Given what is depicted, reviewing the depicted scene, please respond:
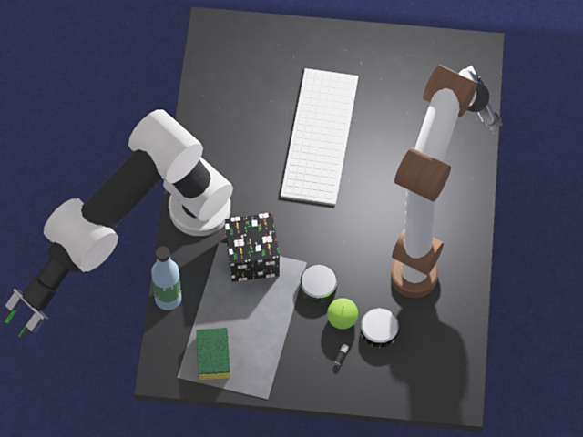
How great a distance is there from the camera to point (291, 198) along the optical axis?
14.698 ft

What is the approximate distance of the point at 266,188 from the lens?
177.16 inches

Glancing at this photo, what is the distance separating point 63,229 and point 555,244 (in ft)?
5.316

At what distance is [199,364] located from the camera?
4.245 m

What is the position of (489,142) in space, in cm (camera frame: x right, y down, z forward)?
(47.4, -18.2, 456.1)

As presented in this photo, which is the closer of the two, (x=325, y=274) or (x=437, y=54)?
(x=325, y=274)

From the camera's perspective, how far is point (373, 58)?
4.671 m

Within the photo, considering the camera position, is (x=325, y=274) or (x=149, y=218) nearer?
(x=325, y=274)

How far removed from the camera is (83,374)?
4.959 meters

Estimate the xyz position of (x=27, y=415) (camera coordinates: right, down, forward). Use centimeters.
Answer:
(-67.8, 50.7, 490.5)

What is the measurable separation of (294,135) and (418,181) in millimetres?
736

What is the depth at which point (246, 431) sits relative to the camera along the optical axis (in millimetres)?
4887

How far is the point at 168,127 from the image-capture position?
406.1 centimetres

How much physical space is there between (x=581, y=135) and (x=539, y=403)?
0.822 m

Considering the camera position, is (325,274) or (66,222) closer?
(66,222)

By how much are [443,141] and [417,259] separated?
38.6cm

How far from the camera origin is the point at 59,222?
4.059 m
